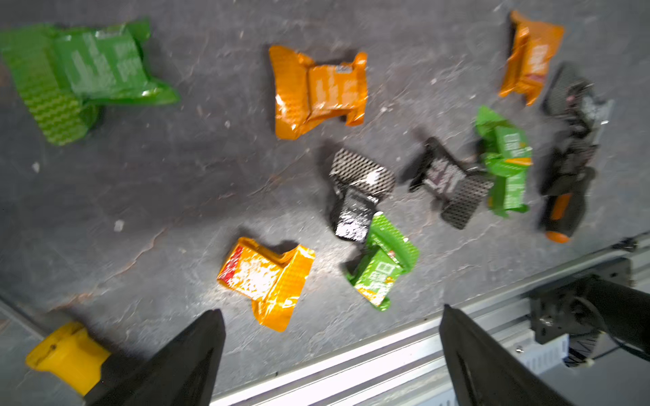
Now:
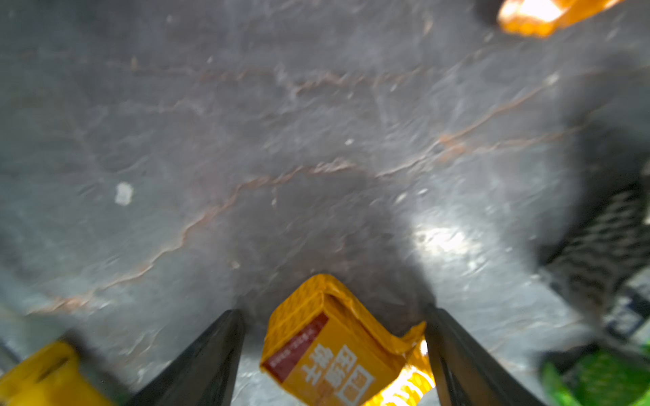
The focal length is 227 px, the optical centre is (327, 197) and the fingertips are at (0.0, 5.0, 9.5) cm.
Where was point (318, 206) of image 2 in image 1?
[222, 214]
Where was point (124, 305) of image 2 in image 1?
[117, 289]
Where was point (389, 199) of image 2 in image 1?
[255, 205]
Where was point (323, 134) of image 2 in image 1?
[219, 183]
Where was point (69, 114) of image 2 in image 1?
[88, 191]
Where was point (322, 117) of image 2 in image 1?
[218, 175]
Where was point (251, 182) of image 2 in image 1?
[188, 208]
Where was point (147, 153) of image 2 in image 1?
[132, 203]
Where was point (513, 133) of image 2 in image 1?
[299, 170]
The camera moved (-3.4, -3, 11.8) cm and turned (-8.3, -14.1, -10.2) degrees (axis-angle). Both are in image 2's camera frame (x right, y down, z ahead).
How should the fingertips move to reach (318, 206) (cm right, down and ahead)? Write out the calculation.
In image 1: (222, 214)
Lens distortion: small
With the camera's turn undone = (222, 214) rotated by (8.3, 14.1, 10.2) degrees = (285, 168)
Shift in y = 168 - 206 = -38 px
Pixels from centre = 168 - 197 = -29 px
Depth = (focal length * move down - pixels from centre * move ahead) / shift = (227 * (-3) - (-29) * 11.8) / (-38) = (-681 - (-342.2)) / (-38) = -338.8 / (-38) = 8.9 cm
Right of the camera = (x - centre x) * depth / focal length = (318 - 327) * 8.9 / 227 = -0.4 cm
Down from the camera = (y - centre y) * depth / focal length = (206 - 197) * 8.9 / 227 = 0.4 cm
Offset = (right, down, depth) - fingertips = (-0.4, 0.4, 8.9) - (0.0, 5.0, 9.5) = (-0.4, -4.6, -0.6) cm
Would the fingertips close on that exact spot? no
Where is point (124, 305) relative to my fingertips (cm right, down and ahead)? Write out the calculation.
In image 1: (117, 289)
Lens distortion: small
With the camera's turn undone = (117, 289) rotated by (8.3, 14.1, 10.2) degrees = (200, 215)
Shift in y = 215 - 305 = -90 px
Pixels from centre = 215 - 197 = 18 px
Depth = (focal length * move down - pixels from centre * move ahead) / shift = (227 * (-3) - 18 * 11.8) / (-90) = (-681 - 212.4) / (-90) = -893.4 / (-90) = 9.9 cm
Right of the camera: about -8.9 cm
Down from the camera: about 4.5 cm
Offset = (right, down, depth) - fingertips = (-8.9, 4.5, 9.9) - (0.0, 5.0, 9.5) = (-8.9, -0.5, 0.4) cm
Would the fingertips close on that exact spot? no
